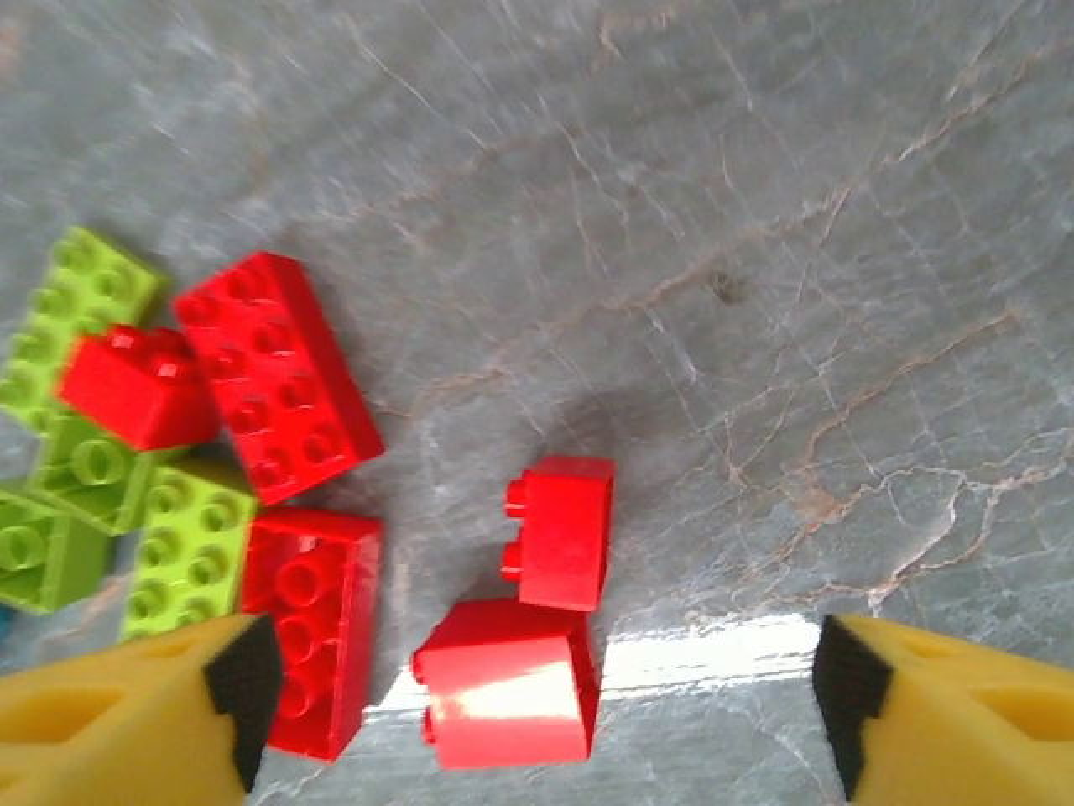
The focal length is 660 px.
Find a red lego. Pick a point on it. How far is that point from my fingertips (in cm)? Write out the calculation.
Where the fingertips would meet: at (546, 644), depth: about 9.3 cm
Red lego: at (299, 423), depth: about 17.8 cm
Ahead = object depth - fingertip depth = 17.8 - 9.3 = 8.5 cm
Right of the fingertips: about -6.7 cm
Down from the fingertips: about -2.8 cm
Total distance = sqrt(ahead^2 + right^2 + down^2) = sqrt(8.5^2 + (-6.7)^2 + (-2.8)^2) = 11.2 cm
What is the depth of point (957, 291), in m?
0.165
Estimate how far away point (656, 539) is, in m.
0.182
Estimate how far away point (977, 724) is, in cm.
6.2
